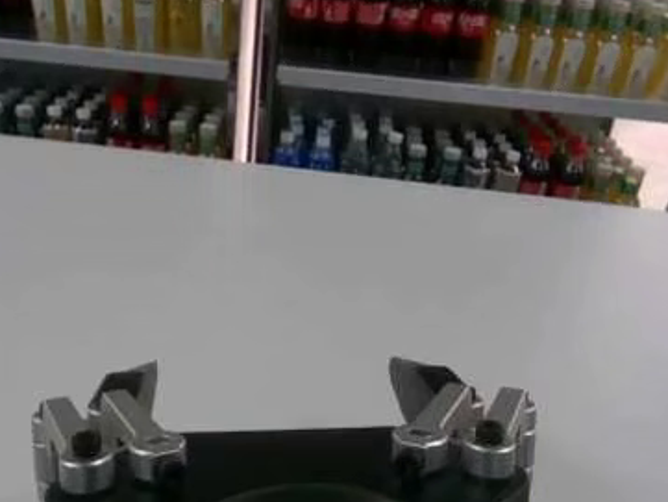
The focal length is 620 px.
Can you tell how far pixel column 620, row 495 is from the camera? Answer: I'd say 29.3 cm.
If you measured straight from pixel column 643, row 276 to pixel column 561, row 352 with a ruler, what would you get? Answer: Just about 15.3 cm.
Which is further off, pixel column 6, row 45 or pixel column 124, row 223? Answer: Pixel column 6, row 45 is the farther one.
